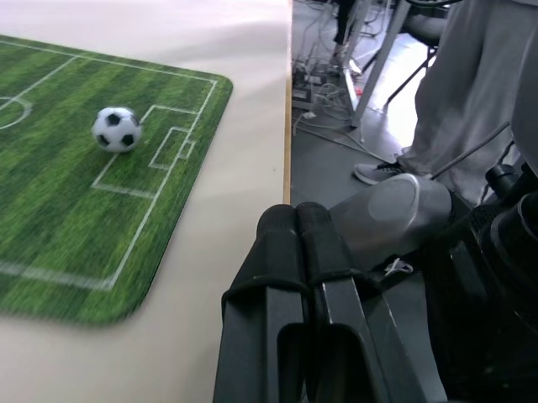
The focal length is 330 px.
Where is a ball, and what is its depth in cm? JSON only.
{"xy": [116, 130], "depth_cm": 16.2}
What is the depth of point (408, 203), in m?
0.329
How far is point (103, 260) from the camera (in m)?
0.132
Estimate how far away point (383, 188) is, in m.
0.361
